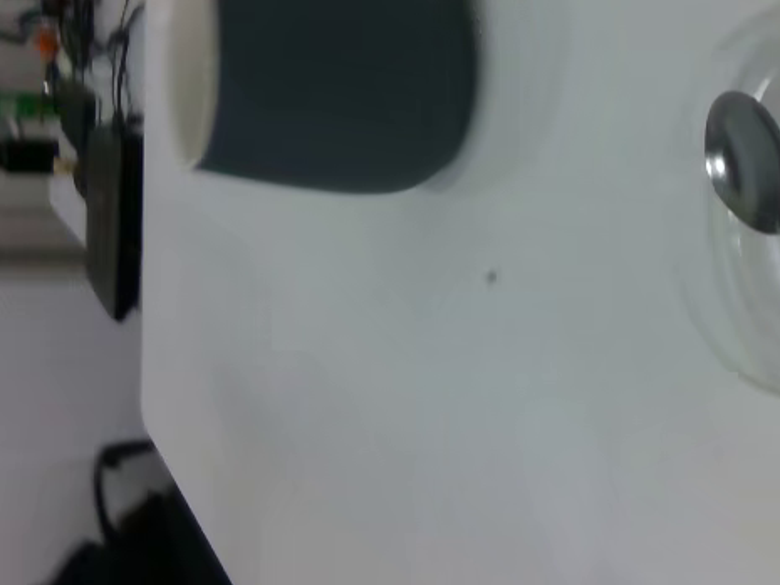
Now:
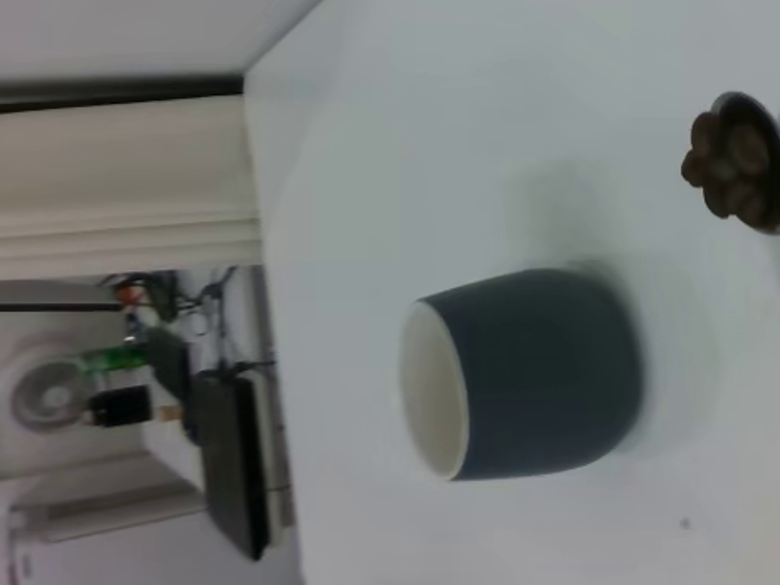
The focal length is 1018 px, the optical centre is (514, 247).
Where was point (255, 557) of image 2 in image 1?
[119, 318]
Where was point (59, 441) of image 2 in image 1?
out of view
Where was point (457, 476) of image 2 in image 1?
[202, 164]
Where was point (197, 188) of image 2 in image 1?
out of view
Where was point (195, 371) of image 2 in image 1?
[95, 122]
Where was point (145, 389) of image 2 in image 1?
[56, 144]
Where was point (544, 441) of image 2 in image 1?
[322, 136]
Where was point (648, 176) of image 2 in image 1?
out of view
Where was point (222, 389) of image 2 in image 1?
[112, 140]
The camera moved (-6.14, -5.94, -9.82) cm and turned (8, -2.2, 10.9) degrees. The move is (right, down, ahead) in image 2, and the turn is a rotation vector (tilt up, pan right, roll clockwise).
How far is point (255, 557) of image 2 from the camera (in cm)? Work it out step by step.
Match in image 1: (119, 318)
Lens distortion: small
Without the rotation = (119, 318) rotated by (-8, 2.2, -10.9) degrees = (188, 532)
Parallax in x = 188 − 255 = -67 px
Pixels from centre = 188 − 514 = -326 px
Depth = (focal length × move right − pixels from centre × move ahead) / parallax = (1018 × (-6.14) − (-326) × (-9.82)) / (-67) = (-6250.52 − 3201.32) / (-67) = -9451.84 / (-67) = 141.1 cm
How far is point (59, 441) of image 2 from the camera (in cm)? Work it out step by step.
Match in image 1: out of view, so can't triangulate
Estimated depth ≈ 288.1 cm
